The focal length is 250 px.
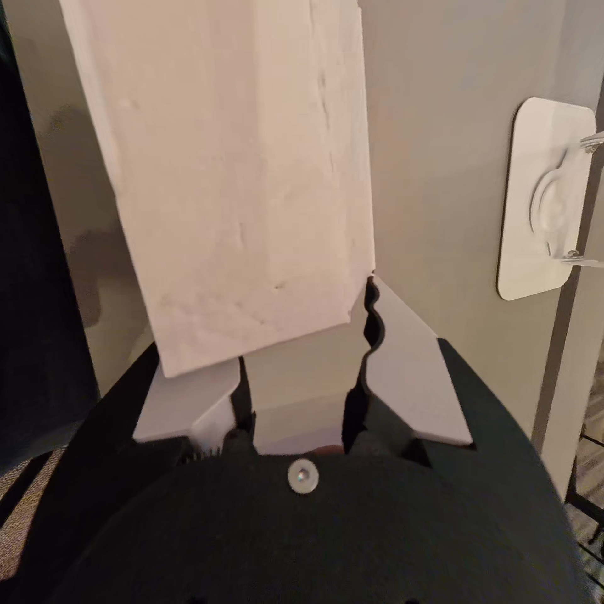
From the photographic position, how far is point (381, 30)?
0.653ft

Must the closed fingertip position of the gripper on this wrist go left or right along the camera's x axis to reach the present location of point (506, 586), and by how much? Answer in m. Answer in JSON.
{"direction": "right", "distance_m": 0.030}

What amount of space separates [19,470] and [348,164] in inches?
46.23

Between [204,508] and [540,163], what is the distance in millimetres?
441

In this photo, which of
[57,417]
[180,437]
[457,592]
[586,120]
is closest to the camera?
[457,592]

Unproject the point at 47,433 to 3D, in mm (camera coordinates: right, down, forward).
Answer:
(-189, 97, 188)

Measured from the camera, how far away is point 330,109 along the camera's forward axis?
7.6 cm

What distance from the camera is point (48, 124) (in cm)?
13.7

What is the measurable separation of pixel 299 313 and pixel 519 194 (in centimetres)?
36.5

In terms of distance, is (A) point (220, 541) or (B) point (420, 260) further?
(B) point (420, 260)

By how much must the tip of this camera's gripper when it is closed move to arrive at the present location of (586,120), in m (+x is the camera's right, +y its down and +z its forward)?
(0.356, -0.213, 0.165)

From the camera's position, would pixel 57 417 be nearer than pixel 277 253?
No

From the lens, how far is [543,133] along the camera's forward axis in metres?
0.291

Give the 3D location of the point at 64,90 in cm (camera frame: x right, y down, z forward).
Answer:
(-12.8, -11.4, 13.7)

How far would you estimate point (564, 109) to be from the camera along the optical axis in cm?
29.8

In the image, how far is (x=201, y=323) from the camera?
2.48 inches

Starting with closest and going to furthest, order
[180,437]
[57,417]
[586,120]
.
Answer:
[180,437]
[57,417]
[586,120]

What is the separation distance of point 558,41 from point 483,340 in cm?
34.2

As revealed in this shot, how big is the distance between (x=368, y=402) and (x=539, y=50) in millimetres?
426

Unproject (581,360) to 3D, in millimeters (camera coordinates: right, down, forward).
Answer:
(504, 105, 457)

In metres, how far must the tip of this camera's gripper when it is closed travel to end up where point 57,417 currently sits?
0.208

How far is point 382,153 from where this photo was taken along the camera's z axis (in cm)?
22.1

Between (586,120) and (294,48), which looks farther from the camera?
(586,120)

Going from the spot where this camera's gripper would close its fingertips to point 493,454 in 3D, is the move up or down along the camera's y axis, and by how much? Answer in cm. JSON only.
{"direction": "down", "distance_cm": 4.9}

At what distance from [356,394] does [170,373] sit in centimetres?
22.7

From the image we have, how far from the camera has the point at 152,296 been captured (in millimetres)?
58

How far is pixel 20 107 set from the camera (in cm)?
13.8
